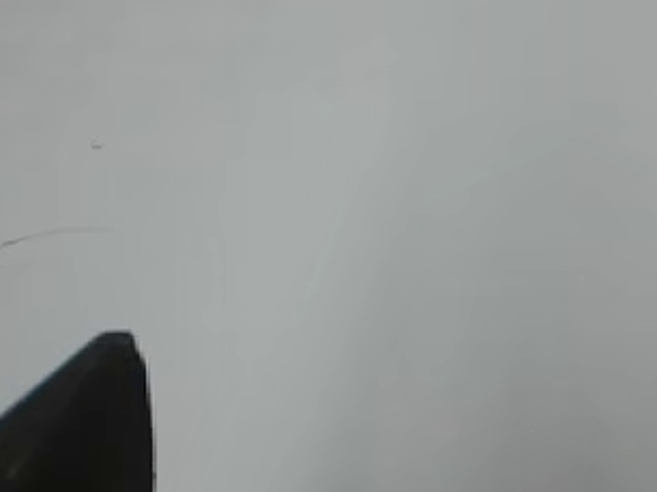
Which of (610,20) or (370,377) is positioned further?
(610,20)

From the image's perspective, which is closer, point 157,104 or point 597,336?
point 597,336

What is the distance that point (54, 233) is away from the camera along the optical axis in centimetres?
37.2

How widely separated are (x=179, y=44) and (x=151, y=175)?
2.48 inches

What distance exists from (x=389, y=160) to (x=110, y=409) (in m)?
0.289

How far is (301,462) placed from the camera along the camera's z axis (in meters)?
0.331

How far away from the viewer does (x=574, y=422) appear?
338 mm

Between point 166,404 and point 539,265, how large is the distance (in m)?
0.134

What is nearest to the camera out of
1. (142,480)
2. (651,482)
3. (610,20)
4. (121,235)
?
(142,480)

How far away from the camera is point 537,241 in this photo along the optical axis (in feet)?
1.225

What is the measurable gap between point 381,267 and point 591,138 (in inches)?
3.98

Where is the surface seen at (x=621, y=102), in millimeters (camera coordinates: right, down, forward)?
(116, -57, 408)

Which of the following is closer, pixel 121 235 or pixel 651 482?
pixel 651 482

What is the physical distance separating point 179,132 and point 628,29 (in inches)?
7.48

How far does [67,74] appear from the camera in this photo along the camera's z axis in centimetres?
40.9

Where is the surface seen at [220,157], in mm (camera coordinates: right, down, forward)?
(-39, -32, 390)

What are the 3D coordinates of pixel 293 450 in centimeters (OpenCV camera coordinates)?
(-1.0, 6.2, 33.3)

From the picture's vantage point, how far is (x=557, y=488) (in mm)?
327

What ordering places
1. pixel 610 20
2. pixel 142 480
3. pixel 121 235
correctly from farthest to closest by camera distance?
1. pixel 610 20
2. pixel 121 235
3. pixel 142 480

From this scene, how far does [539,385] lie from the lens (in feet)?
1.130

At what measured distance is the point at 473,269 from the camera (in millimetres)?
367

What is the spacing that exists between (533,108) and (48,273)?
0.617 feet

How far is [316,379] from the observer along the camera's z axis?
0.345 metres
